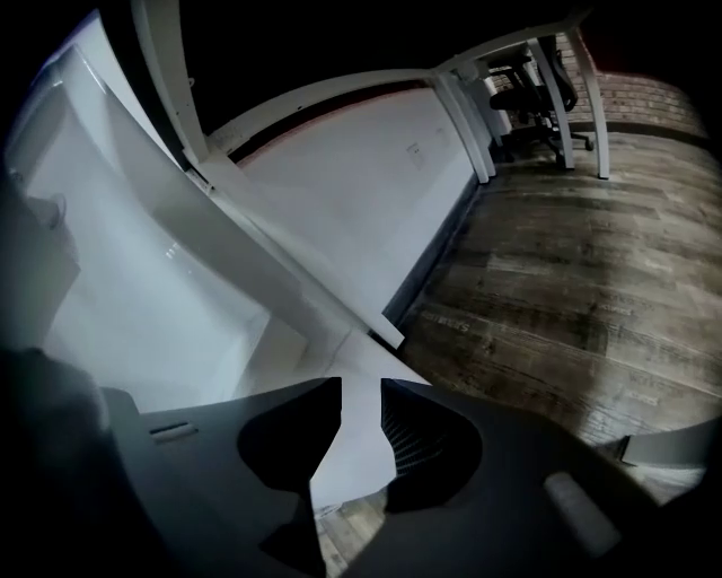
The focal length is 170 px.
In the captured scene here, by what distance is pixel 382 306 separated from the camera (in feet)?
1.86

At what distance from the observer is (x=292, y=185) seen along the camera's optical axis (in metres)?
0.34

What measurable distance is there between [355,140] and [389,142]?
13.3cm

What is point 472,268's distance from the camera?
21.49 inches

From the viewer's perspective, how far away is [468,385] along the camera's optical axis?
0.34 meters

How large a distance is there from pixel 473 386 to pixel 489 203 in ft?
2.69

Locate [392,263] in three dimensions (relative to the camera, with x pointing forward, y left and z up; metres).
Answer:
(0.551, -0.098, 0.090)

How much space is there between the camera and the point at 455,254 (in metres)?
0.64

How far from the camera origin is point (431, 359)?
45.3cm

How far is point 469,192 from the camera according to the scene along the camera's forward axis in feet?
2.47

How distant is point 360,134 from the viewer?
1.286 feet

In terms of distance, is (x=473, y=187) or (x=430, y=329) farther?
(x=473, y=187)

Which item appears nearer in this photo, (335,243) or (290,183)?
(290,183)

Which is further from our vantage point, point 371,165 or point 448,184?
point 448,184

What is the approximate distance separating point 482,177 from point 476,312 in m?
0.87

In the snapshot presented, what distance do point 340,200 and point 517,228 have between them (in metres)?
0.65

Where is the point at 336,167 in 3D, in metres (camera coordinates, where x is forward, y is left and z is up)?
(0.385, 0.067, 0.322)
